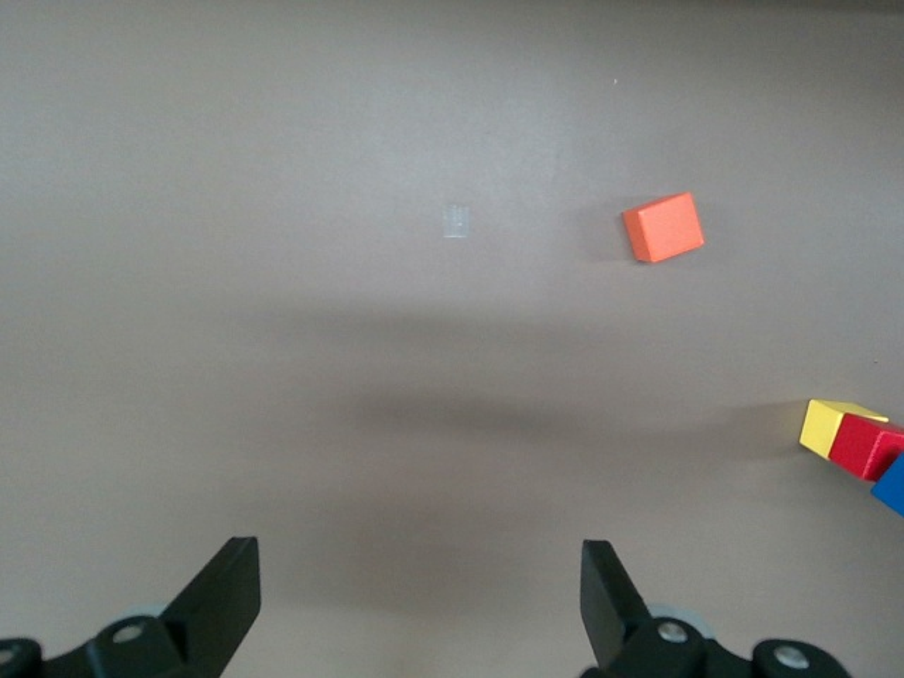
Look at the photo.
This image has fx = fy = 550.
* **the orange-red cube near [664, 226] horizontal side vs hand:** right
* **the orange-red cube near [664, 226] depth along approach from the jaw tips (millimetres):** 337
